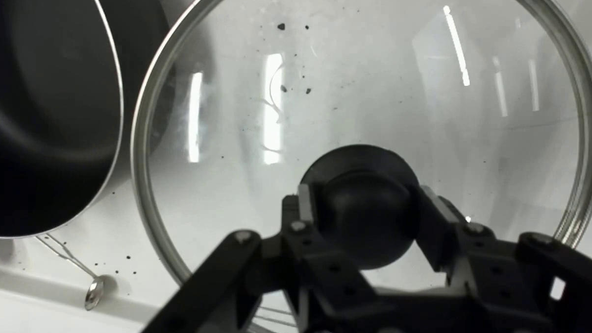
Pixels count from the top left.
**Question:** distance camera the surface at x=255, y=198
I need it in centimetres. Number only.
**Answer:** 34.9

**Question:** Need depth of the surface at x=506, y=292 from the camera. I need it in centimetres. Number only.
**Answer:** 8.9

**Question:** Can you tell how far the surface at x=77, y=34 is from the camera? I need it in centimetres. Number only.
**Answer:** 31.0

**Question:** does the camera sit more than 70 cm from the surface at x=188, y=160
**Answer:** no

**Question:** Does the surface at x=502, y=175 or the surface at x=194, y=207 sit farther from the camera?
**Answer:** surface at x=194, y=207

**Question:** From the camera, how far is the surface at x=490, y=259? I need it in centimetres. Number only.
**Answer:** 10.2

